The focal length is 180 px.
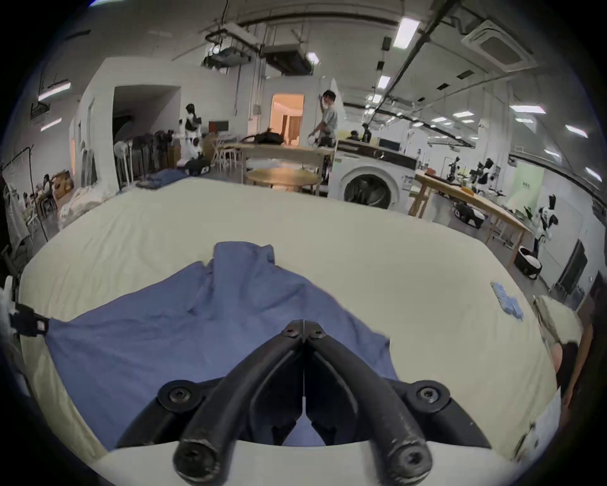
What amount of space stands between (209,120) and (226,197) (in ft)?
17.719

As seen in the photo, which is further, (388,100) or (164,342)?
(388,100)

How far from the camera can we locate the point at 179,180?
0.822m

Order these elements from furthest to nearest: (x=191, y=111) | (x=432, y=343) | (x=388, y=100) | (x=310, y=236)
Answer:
(x=388, y=100)
(x=191, y=111)
(x=310, y=236)
(x=432, y=343)

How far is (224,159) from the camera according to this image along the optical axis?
3.840 metres

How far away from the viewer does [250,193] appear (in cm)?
71.4

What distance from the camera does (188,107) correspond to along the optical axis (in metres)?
2.365

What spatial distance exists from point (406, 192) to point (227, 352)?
132.8cm

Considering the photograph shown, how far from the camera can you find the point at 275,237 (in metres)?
0.442

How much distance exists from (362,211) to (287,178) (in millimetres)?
1026

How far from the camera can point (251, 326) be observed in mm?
224

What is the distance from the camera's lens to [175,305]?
0.224 meters

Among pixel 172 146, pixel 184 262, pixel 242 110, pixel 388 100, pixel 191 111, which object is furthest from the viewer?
pixel 388 100

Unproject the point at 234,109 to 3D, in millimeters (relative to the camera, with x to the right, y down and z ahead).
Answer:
(-2251, -4362, 4561)

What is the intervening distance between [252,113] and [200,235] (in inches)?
243.74

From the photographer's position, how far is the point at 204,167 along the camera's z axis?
3.087 m

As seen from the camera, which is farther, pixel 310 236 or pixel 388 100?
pixel 388 100

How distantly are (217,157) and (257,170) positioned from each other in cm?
300.7

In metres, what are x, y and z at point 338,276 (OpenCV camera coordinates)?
(0.069, 0.066, 0.347)

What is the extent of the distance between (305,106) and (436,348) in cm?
653.7

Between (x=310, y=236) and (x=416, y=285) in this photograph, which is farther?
(x=310, y=236)

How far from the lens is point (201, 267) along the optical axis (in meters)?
0.299

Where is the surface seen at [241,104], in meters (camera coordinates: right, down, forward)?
(-1.999, -4.451, 4.452)
